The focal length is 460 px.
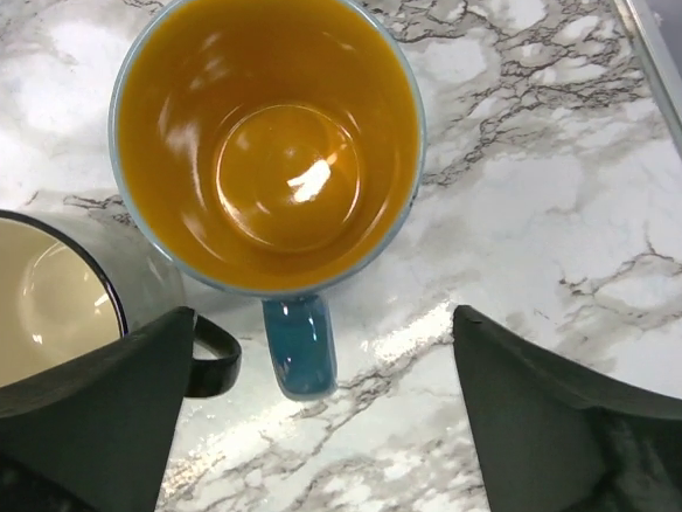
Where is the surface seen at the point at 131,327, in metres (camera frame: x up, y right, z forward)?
(-0.024, -0.070, 0.153)

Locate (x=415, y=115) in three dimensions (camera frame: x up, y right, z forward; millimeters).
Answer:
(38, 20, 122)

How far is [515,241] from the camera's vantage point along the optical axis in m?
0.245

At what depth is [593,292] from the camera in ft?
0.818

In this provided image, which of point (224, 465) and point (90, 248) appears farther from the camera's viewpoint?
point (224, 465)

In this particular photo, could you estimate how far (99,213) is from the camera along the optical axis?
9.08 inches

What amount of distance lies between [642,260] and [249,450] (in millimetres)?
238

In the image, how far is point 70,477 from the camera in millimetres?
81

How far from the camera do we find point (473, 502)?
9.99 inches

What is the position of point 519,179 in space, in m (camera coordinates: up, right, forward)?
(0.041, 0.094, 0.243)

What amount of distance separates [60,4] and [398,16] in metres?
0.168

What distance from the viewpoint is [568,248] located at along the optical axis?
0.247 meters

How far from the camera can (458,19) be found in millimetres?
235

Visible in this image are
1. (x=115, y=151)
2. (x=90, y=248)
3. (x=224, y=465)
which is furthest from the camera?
(x=224, y=465)

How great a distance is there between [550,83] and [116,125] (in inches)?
8.50

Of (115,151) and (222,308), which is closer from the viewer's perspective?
(115,151)

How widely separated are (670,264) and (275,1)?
249 millimetres

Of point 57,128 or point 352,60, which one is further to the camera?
point 57,128

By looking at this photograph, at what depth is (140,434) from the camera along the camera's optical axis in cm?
10.9

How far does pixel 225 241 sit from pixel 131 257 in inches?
2.38

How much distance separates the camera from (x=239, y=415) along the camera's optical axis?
0.795ft

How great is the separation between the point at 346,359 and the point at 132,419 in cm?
14.9

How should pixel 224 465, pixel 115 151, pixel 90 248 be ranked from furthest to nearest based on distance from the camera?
pixel 224 465
pixel 90 248
pixel 115 151
